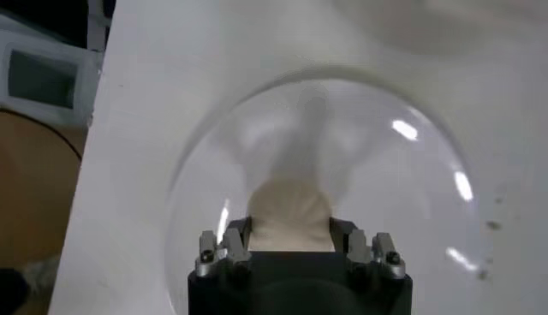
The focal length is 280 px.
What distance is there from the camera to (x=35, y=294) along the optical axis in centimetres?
100.2

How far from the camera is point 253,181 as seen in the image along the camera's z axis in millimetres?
284

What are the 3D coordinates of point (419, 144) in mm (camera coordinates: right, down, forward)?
(147, -17, 293)

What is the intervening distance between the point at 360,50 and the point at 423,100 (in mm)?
88

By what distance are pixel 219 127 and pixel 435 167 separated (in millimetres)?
225

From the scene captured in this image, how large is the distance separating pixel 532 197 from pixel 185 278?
1.275 ft

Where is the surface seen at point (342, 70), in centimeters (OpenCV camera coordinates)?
(6.9, -9.5, 29.9)

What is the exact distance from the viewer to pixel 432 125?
11.36 inches

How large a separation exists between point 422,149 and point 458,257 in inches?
4.85

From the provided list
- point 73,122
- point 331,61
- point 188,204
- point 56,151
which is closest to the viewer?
point 188,204

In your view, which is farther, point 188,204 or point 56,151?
point 56,151

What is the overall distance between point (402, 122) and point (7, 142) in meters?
1.262

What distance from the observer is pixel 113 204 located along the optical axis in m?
0.280

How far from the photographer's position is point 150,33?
28.3 centimetres

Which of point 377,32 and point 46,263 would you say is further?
point 46,263

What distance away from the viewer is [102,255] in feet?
0.914

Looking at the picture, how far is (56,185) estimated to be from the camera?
39.50 inches

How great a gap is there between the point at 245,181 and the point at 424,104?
0.688 ft

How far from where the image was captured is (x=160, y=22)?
28.4 cm

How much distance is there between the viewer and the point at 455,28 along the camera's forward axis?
12.20 inches

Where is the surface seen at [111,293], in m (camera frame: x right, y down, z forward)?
(-0.164, 0.131, 0.279)

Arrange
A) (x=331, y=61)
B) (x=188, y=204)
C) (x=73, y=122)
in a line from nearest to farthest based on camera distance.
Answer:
1. (x=188, y=204)
2. (x=331, y=61)
3. (x=73, y=122)
